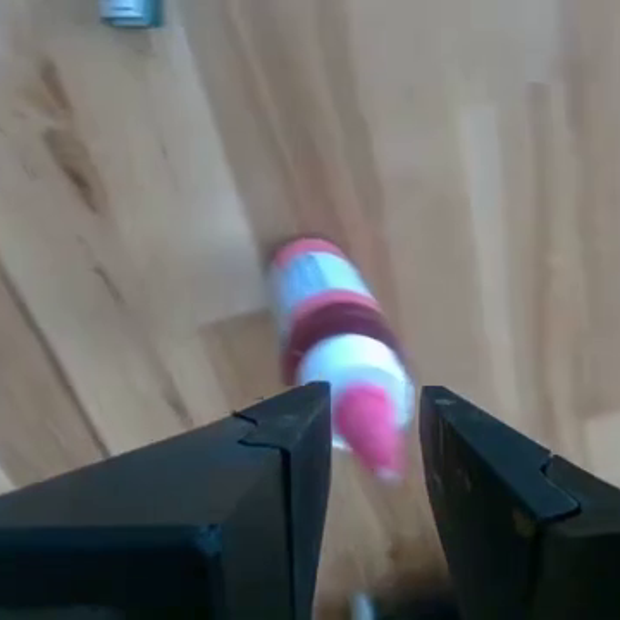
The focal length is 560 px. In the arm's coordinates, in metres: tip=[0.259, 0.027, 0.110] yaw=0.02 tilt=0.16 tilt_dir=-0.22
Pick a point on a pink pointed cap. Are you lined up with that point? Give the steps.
Pink pointed cap: pixel (365, 427)
Spot straight below the gripper: (346, 320)
Offset right in the picture ≈ 0.000 m
Offset up in the picture ≈ -0.013 m
Picture right, in the arm's axes = (cos(yaw), sin(yaw)) = (cos(0.02), sin(0.02)) = (1.000, 0.020)
Picture up, in the arm's axes = (-sin(yaw), cos(yaw)) = (-0.020, 1.000)
Move = offset right × picture right + offset up × picture up = 0.000 × (1.000, 0.020) + (-0.013) × (-0.020, 1.000) = (0.000, -0.013) m
New position = tip + move = (0.259, 0.027) + (0.000, -0.013) = (0.259, 0.014) m
Distance to move = √(0.000² + (-0.013)²) = 0.013 m
Lined up (within 0.02 m)? 0.013 < 0.02, so yes
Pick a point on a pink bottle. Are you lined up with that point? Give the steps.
Pink bottle: pixel (340, 345)
Spot straight below the gripper: (346, 320)
Offset right in the picture ≈ -0.002 m
Offset up in the picture ≈ -0.003 m
Picture right, in the arm's axes = (cos(yaw), sin(yaw)) = (cos(0.02), sin(0.02)) = (1.000, 0.020)
Picture up, in the arm's axes = (-sin(yaw), cos(yaw)) = (-0.020, 1.000)
Move = offset right × picture right + offset up × picture up = -0.002 × (1.000, 0.020) + (-0.003) × (-0.020, 1.000) = (-0.002, -0.003) m
New position = tip + move = (0.259, 0.027) + (-0.002, -0.003) = (0.257, 0.024) m
Distance to move = √((-0.002)² + (-0.003)²) = 0.004 m
Lined up (within 0.02 m)? 0.004 < 0.02, so yes
